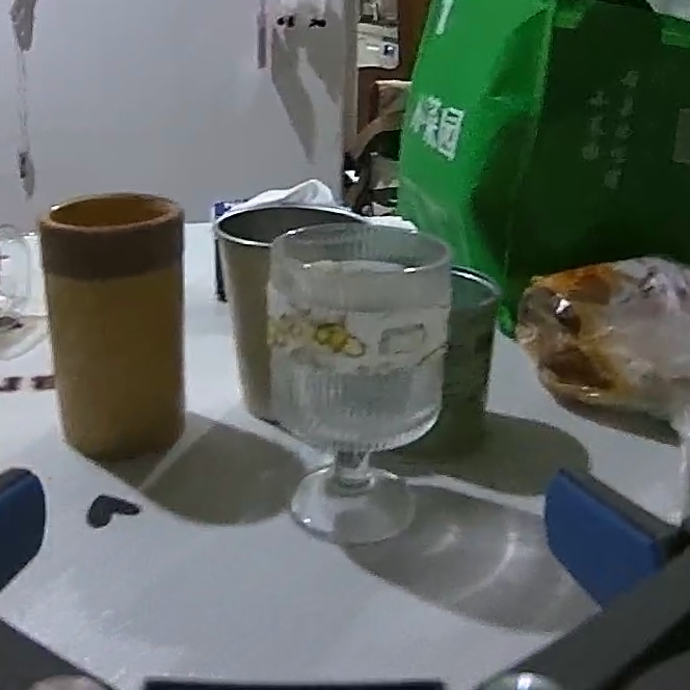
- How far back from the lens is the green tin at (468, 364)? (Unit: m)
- 0.372 m
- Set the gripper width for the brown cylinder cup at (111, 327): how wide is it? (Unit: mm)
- 67 mm
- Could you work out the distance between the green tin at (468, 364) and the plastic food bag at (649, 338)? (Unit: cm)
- 12.3 cm
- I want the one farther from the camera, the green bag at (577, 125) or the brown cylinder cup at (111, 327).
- The green bag
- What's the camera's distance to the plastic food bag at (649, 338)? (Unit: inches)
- 16.1 in
